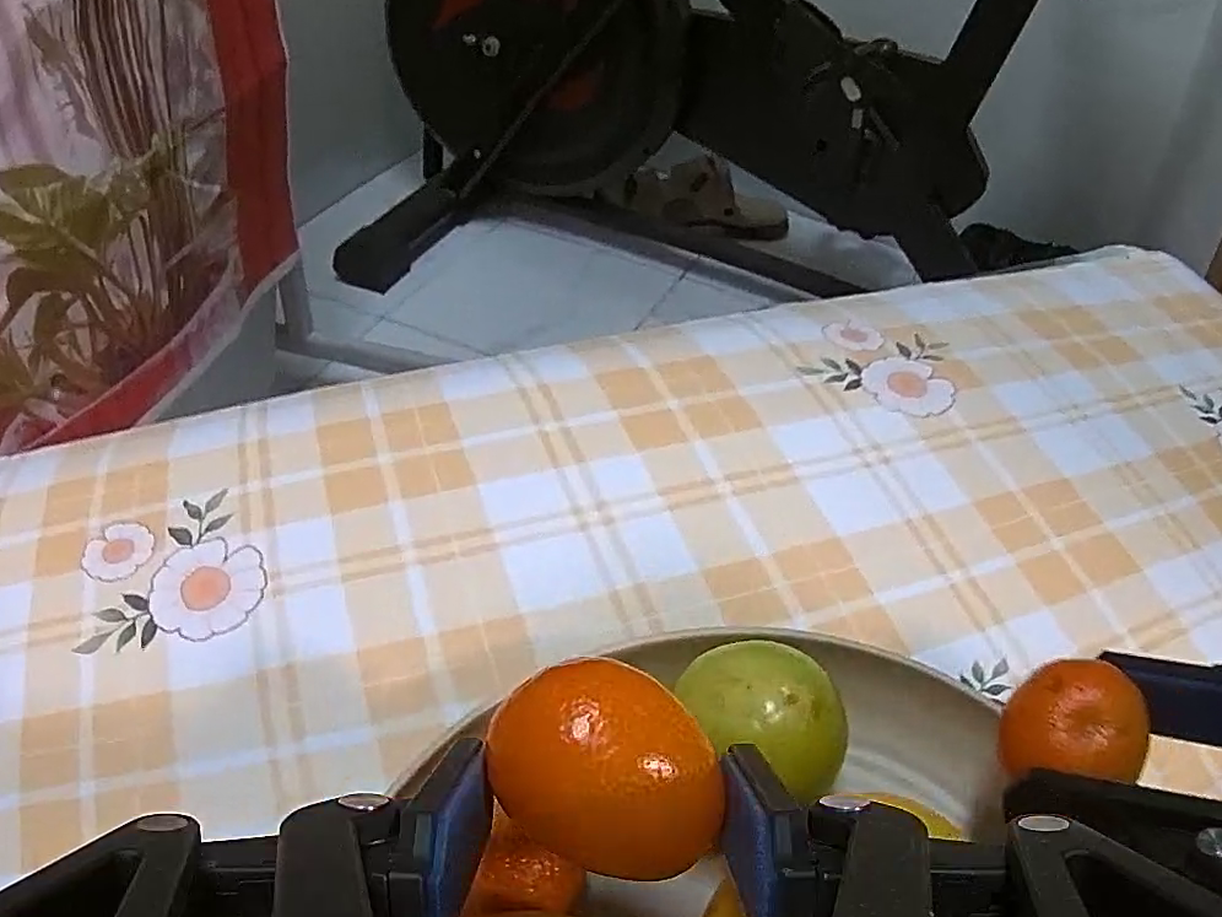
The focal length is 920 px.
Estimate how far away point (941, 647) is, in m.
0.26
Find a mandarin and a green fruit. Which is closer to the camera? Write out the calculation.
Mandarin: pixel (601, 764), depth ≈ 13.8 cm
Green fruit: pixel (751, 691), depth ≈ 19.3 cm
Depths: 13.8 < 19.3
Closer to the camera: mandarin
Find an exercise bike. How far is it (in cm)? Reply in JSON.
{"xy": [546, 38], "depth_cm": 106.1}
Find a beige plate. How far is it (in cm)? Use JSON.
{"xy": [922, 735], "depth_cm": 22.4}
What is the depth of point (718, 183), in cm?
127.9
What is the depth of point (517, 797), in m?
0.14
